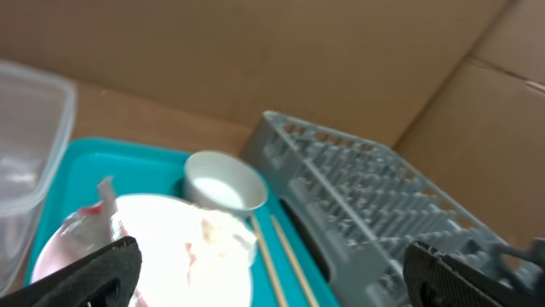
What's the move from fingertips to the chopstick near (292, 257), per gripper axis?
Right: 1.0 inches, down: 8.8 inches, forward: 8.2 inches.

